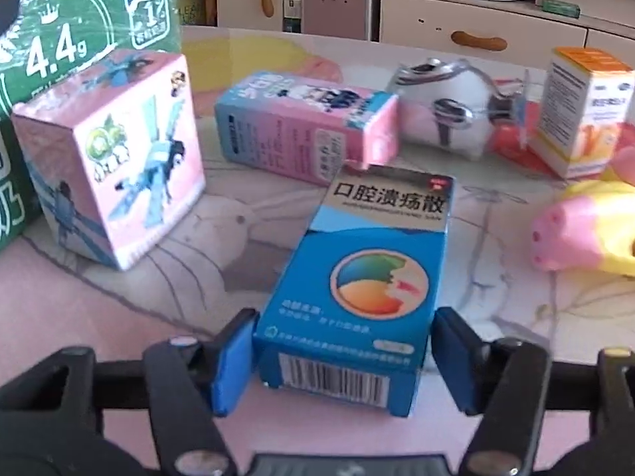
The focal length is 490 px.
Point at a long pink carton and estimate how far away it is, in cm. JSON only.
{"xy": [305, 130], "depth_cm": 22.5}
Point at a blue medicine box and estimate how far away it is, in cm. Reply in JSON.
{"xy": [361, 289], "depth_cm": 13.0}
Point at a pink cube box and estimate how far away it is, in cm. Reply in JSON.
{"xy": [112, 155], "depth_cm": 16.8}
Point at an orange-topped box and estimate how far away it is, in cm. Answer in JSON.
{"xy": [587, 112], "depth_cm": 22.1}
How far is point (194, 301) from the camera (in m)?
0.178
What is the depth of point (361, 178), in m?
0.168
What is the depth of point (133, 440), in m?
0.123
